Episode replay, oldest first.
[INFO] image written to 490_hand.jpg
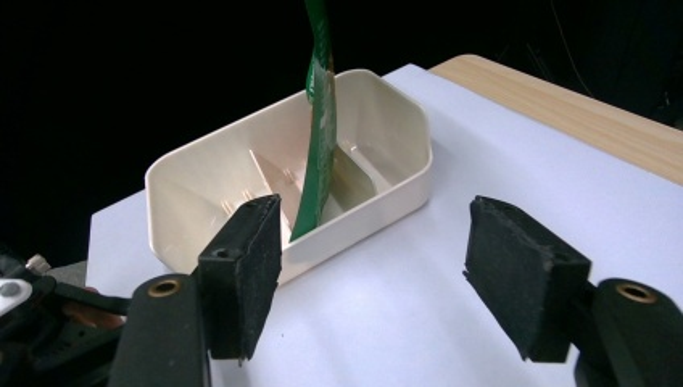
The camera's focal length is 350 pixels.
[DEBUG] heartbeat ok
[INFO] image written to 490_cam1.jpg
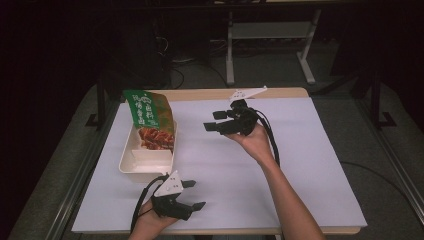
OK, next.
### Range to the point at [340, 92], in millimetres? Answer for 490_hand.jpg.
380 mm.

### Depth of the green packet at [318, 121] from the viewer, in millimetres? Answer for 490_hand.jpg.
227 mm.

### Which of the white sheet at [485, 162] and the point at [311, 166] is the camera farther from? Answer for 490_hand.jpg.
The white sheet at [485, 162].

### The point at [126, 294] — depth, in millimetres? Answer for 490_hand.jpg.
349 mm.

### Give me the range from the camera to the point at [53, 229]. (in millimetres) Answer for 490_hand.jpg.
1089 mm.

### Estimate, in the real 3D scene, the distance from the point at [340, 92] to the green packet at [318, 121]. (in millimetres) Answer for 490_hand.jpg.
166 mm.

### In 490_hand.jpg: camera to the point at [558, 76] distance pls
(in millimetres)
1246 mm.

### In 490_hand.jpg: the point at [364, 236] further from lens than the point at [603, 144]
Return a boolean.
False

